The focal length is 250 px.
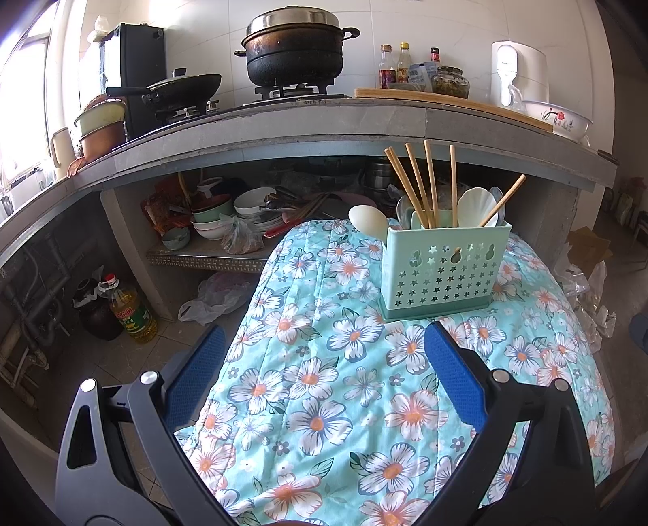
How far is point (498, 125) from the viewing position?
332mm

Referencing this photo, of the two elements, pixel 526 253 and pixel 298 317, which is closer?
pixel 298 317

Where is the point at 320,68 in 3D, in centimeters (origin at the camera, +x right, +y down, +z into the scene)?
(-1.3, -47.9, 50.0)

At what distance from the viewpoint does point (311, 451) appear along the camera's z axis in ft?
0.65

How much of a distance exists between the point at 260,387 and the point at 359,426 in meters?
0.13

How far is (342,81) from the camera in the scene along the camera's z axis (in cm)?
78.2

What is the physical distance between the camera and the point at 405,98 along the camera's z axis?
0.36 metres

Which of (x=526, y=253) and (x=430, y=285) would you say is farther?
(x=526, y=253)

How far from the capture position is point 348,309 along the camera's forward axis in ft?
1.17

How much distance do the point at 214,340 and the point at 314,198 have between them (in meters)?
0.72

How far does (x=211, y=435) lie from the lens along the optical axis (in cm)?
20.5

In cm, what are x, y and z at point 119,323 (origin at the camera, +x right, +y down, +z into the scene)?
(-99.3, 31.8, 85.9)

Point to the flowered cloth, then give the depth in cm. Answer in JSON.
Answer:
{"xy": [324, 404], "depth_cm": 24.4}

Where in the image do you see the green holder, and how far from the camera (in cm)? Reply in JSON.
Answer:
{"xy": [441, 270], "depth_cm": 30.4}

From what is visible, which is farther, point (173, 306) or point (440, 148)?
point (173, 306)

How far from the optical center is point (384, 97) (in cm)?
36.2

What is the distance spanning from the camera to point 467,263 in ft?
0.97

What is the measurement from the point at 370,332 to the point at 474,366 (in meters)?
0.26

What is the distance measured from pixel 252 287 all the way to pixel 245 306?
8.8cm
